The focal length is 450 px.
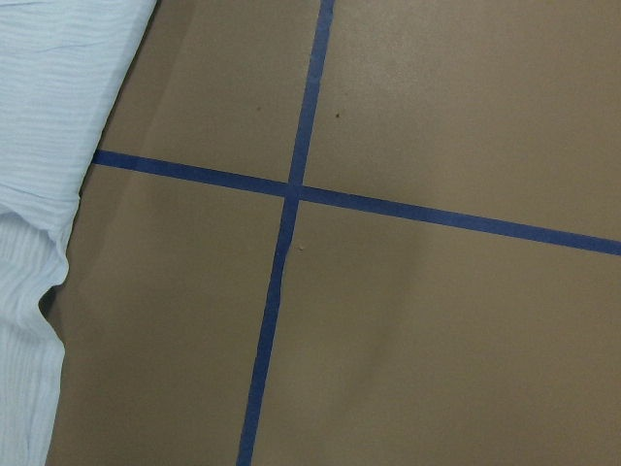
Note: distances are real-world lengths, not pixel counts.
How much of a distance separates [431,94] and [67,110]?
24.3cm

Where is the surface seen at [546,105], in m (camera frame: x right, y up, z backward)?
(0.166, 0.089, -0.316)

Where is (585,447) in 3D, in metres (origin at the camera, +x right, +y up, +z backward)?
(0.191, -0.150, -0.311)

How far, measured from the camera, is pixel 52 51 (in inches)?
11.68

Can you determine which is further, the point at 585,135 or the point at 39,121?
the point at 585,135

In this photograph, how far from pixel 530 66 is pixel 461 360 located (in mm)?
211

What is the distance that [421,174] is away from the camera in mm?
310

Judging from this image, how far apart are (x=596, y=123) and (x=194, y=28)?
289 mm

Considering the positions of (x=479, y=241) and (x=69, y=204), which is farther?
(x=479, y=241)

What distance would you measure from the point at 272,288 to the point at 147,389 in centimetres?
10.5

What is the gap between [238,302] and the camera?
0.989 feet

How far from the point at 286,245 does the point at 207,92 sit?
117mm

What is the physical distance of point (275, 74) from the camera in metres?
0.31

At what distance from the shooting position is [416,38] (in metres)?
0.31

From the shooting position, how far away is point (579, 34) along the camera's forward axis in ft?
1.04

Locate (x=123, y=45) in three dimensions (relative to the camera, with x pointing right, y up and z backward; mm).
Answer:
(-121, 120, -288)

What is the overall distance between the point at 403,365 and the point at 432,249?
3.19 inches

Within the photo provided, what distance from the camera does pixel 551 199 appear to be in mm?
313

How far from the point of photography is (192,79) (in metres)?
0.30

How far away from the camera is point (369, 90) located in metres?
0.31

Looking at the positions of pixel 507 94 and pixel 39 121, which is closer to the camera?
pixel 39 121
